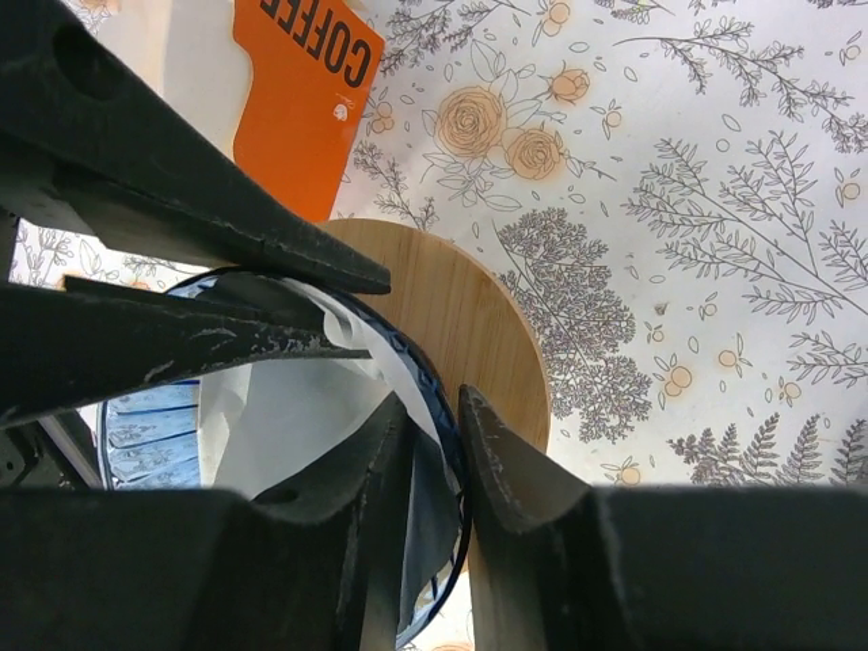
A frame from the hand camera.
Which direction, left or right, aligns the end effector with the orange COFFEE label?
left
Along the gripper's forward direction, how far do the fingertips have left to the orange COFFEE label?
19.1 centimeters
